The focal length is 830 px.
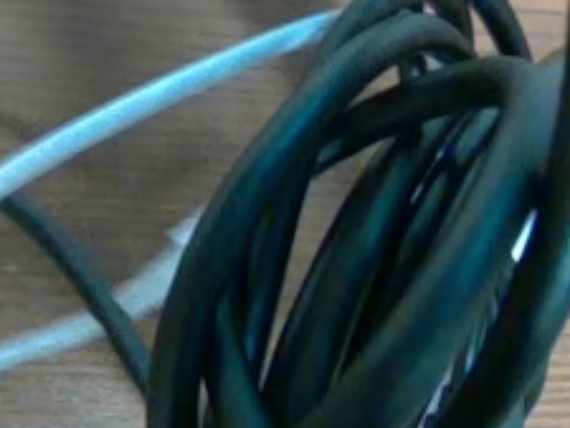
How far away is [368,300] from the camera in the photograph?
84 millimetres

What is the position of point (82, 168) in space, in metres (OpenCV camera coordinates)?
(-0.053, -0.012, 0.212)

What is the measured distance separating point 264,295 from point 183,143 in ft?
0.471

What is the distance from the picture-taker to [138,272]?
21.1cm

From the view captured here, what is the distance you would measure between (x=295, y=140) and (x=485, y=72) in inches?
0.80

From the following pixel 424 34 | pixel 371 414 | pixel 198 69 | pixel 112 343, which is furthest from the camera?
pixel 198 69

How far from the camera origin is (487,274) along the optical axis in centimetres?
6.8

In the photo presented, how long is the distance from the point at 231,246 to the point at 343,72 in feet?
0.080

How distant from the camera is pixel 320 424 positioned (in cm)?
6.8

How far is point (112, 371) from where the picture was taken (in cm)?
20.3

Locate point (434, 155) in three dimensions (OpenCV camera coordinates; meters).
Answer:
(0.016, -0.006, 0.090)

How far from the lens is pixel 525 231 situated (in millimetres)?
71

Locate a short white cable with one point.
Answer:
[95,120]

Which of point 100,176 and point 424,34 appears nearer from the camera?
point 424,34

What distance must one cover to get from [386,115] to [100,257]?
0.437ft

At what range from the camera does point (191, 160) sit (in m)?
0.222

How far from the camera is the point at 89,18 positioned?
0.730 ft

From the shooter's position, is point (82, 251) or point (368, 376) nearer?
point (368, 376)
